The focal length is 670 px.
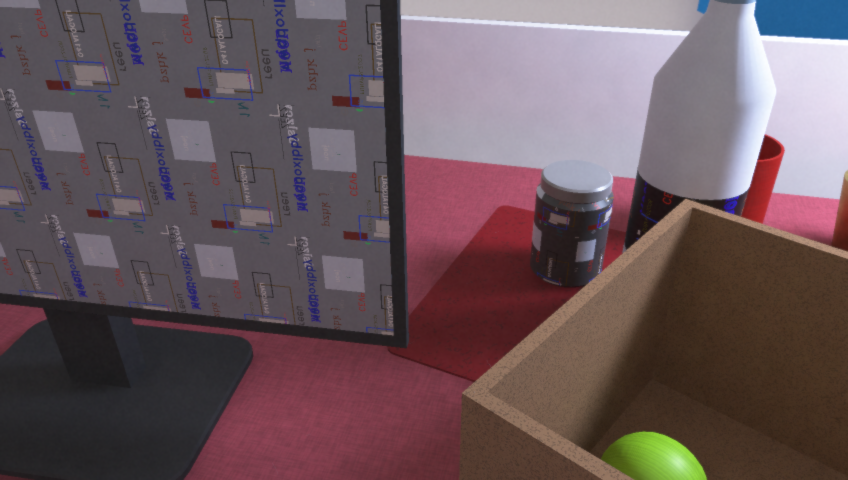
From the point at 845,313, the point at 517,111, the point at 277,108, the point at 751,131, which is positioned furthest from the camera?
the point at 517,111

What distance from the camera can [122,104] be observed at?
405 millimetres

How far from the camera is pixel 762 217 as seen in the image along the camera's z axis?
0.722m

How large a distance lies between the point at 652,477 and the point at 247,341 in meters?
0.363

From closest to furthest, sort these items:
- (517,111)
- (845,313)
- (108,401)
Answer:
(845,313) → (108,401) → (517,111)

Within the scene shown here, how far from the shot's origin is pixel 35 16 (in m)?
0.384

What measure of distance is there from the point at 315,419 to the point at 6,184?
28.0 centimetres

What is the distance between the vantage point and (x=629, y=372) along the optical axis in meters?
0.511

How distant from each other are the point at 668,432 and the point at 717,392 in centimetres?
5.2

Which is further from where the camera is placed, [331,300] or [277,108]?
[331,300]

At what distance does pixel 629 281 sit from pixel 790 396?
0.170 m

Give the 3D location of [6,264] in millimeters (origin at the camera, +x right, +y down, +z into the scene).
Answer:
(-306, 18, 494)

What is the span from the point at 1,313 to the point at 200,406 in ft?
0.890

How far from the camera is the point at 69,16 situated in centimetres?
38.1

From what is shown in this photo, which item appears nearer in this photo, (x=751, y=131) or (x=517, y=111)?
(x=751, y=131)

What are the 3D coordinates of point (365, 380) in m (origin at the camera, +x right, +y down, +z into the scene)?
(-0.050, 0.121, 0.580)

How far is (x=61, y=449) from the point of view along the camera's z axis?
506 millimetres

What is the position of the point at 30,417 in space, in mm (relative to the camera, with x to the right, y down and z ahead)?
(-312, 141, 533)

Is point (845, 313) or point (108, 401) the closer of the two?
point (845, 313)

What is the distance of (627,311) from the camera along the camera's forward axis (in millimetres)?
454

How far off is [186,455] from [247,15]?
12.74 inches

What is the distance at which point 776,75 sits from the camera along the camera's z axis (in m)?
0.871

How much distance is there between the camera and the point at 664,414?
537 millimetres
